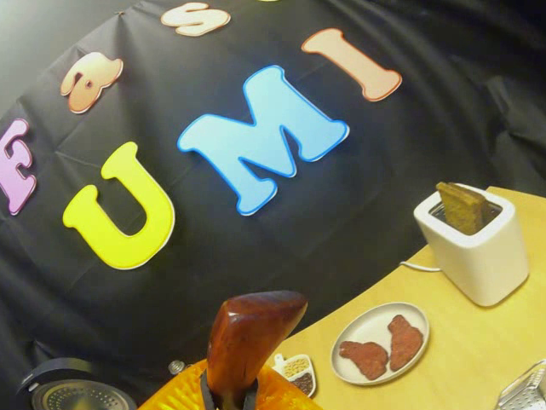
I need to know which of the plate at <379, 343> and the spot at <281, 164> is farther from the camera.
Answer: spot at <281, 164>
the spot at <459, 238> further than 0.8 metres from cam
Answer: Nope
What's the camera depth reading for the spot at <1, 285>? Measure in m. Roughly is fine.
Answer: 0.62
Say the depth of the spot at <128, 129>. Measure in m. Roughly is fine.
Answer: 0.68
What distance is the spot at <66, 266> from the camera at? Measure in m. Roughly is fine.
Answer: 0.65
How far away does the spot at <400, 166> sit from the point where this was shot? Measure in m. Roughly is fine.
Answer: 0.69
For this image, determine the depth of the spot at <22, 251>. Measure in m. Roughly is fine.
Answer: 0.64
